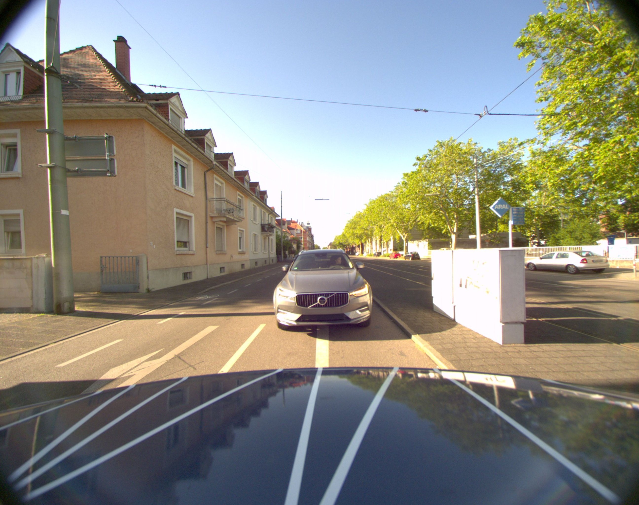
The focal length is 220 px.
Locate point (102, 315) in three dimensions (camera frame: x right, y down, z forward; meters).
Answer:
(-6.25, 1.74, 6.42)

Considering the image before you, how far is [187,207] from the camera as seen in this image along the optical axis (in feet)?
40.0

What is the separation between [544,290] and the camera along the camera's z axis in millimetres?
7839

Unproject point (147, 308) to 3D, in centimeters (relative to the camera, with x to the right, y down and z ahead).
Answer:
(-568, 176, 735)

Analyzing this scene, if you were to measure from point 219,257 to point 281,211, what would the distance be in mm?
23999

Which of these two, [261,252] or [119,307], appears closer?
[119,307]

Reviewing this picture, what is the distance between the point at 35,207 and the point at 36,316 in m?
6.56

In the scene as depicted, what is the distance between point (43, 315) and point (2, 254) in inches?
289

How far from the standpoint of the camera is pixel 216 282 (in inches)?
514

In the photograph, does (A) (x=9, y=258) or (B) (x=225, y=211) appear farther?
(B) (x=225, y=211)

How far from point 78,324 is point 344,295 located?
6.80 meters

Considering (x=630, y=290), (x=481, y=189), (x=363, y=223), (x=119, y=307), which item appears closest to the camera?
(x=119, y=307)

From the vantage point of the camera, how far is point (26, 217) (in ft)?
30.3

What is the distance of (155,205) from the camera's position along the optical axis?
9833 millimetres

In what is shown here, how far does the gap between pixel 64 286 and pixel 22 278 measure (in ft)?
3.40

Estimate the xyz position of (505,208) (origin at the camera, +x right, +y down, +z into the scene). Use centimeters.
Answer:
(1940, -492, 2358)

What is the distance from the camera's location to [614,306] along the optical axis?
5686 millimetres

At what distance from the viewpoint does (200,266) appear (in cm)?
1329

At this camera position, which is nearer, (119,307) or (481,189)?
(119,307)

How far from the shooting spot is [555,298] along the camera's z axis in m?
6.61

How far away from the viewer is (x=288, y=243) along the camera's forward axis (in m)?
38.7

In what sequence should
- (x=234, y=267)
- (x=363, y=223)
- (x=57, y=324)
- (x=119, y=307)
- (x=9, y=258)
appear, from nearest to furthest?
(x=57, y=324), (x=119, y=307), (x=9, y=258), (x=234, y=267), (x=363, y=223)

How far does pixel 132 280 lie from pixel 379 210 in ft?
136
